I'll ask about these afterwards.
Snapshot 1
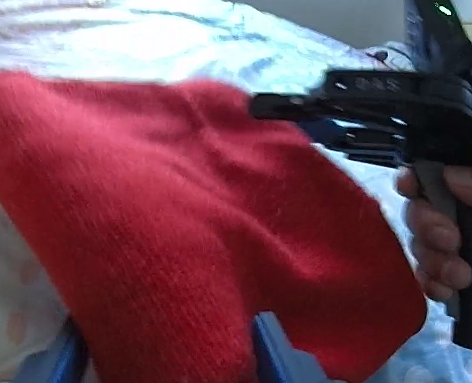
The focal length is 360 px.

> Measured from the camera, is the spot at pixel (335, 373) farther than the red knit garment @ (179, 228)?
Yes.
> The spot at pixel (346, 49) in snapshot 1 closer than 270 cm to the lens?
Yes.
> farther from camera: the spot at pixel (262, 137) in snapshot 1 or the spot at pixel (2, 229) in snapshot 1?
spot at pixel (262, 137) in snapshot 1
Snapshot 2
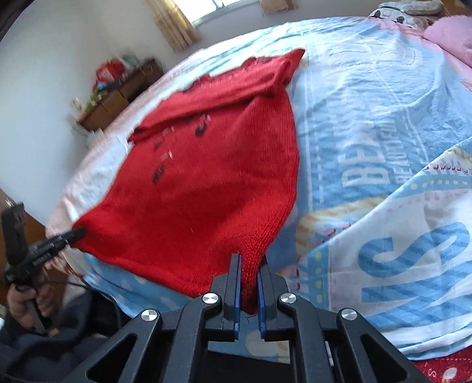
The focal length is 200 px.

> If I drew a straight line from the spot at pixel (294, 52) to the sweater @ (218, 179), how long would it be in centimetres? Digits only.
32.9
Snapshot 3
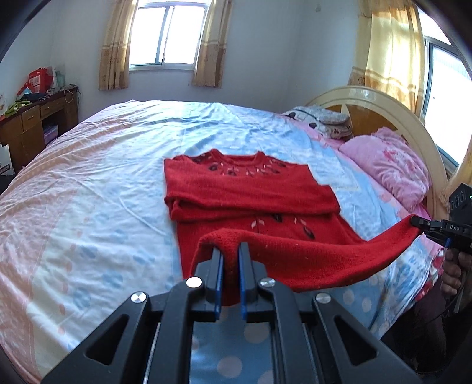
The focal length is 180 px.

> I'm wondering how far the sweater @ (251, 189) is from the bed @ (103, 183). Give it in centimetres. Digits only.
31.5
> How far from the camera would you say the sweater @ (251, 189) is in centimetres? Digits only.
35.9
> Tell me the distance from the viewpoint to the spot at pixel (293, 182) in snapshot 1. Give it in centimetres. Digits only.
19.2
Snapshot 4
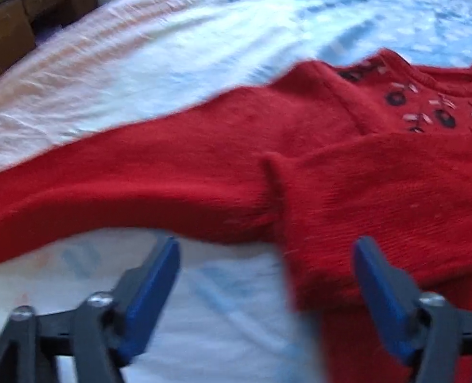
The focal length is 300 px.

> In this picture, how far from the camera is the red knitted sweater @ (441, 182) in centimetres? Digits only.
13.7
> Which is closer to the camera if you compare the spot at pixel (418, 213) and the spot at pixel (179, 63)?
spot at pixel (418, 213)
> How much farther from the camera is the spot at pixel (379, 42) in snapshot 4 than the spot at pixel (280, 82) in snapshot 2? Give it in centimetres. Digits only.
7.4
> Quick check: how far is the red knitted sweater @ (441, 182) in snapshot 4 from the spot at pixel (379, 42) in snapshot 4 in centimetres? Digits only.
28.1
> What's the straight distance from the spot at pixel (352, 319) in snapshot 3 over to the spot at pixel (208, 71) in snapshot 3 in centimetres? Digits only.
223.3
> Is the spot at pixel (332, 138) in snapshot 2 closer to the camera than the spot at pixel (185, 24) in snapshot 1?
Yes.
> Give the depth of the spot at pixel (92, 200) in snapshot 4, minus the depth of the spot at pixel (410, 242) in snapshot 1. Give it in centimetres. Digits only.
-3.1
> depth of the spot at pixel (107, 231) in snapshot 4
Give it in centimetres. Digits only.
16.7
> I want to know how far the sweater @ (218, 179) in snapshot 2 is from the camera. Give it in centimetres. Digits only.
20.8
